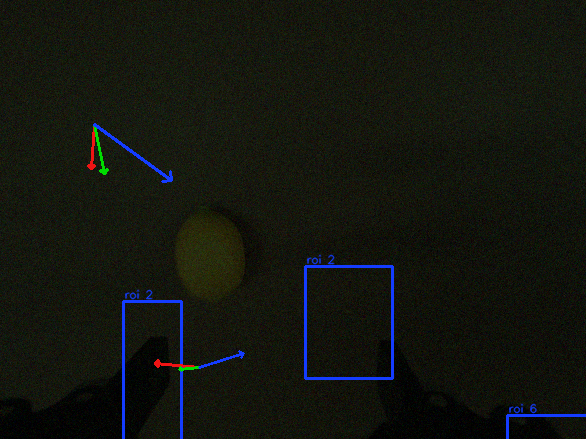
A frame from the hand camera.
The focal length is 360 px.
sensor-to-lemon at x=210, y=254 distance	315 millimeters.
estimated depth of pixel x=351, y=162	367 millimeters.
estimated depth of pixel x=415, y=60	345 millimeters.
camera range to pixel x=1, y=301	405 millimeters.
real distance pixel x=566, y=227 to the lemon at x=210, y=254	373 millimeters.
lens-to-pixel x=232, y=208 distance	376 millimeters.
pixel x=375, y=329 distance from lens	408 millimeters.
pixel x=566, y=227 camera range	378 millimeters.
